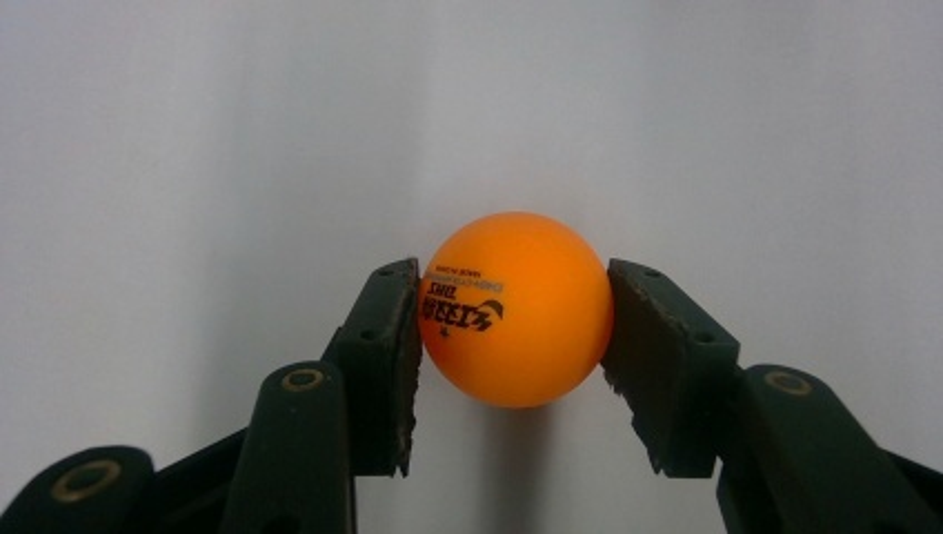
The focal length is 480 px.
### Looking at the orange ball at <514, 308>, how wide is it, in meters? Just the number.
0.034

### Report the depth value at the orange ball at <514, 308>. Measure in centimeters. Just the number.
7.4

